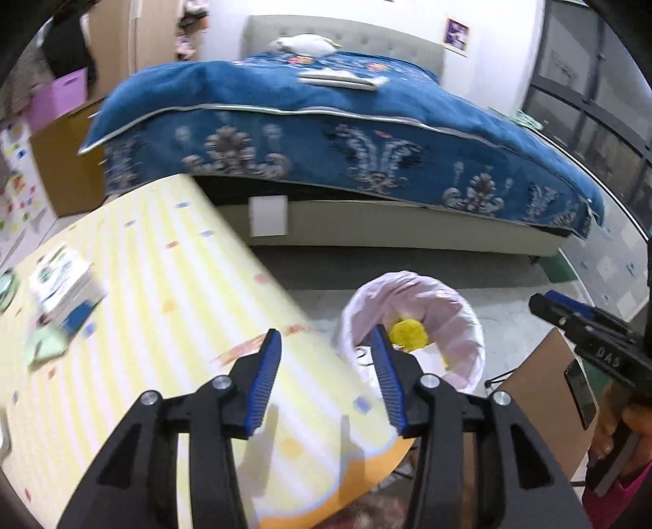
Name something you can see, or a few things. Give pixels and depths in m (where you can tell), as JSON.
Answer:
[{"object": "yellow striped table", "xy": [163, 293], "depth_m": 0.199}, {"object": "blue patterned cover", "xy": [326, 134], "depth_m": 0.413}, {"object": "pale green scrap", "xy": [45, 346]}, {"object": "bin", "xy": [456, 309], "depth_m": 0.439}, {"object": "phone", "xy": [581, 392]}]

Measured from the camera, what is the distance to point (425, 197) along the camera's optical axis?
0.547 m

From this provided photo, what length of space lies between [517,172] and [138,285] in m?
0.804

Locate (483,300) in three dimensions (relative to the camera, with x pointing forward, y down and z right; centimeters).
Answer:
(80.9, 9.8, 59.7)

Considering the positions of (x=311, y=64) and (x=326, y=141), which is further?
(x=311, y=64)

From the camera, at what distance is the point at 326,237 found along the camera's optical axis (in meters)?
0.660

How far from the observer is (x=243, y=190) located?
51.3cm

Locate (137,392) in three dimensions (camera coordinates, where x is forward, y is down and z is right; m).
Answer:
(0.136, 0.090, -0.143)

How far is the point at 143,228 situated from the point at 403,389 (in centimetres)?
32.6

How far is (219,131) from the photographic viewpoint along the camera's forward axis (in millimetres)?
385

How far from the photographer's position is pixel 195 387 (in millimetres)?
151

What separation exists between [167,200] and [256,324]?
24.5cm

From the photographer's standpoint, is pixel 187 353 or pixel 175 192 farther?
pixel 175 192

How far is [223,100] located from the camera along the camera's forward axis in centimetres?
32.8

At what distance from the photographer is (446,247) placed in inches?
29.63

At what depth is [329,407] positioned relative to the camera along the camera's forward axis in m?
0.159

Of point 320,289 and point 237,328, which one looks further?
point 320,289

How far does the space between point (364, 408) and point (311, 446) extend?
52 mm
